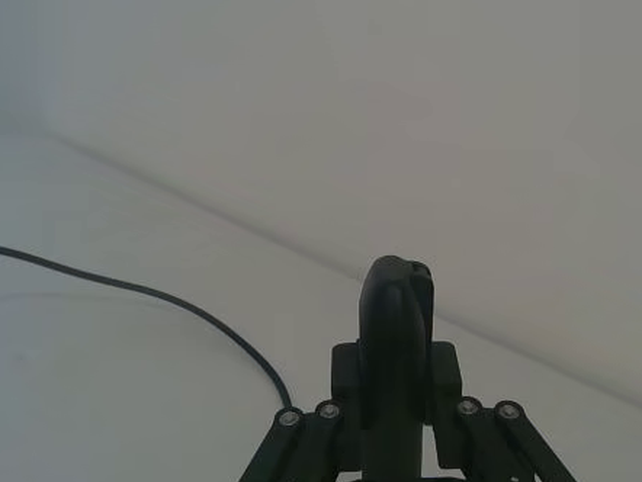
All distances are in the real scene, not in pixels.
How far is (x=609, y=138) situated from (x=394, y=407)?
0.29 meters

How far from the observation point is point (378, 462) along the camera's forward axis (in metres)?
0.15

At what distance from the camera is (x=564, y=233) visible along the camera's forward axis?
40.1 centimetres

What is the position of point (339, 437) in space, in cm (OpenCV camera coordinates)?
(0.5, 4.9, 14.3)

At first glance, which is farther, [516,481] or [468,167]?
[468,167]

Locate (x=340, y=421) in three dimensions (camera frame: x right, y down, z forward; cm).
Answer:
(0.5, 4.6, 14.4)

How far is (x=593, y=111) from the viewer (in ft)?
1.18

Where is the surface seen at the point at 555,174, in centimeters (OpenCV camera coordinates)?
(16.5, -4.6, 39.0)

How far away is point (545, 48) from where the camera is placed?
365 mm

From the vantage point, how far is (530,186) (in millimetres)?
403

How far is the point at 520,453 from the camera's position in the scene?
0.421 feet

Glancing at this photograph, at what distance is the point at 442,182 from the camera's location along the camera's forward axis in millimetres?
443

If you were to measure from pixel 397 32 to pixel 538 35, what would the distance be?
10.3 centimetres

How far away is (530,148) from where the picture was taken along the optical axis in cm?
39.4

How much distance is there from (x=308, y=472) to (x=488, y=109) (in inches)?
13.12

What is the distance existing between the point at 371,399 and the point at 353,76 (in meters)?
0.35

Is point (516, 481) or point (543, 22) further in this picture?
point (543, 22)

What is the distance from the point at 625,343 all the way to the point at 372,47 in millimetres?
290

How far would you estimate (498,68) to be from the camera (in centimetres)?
38.6

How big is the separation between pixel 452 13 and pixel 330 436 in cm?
33.6

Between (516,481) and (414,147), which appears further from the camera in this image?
(414,147)
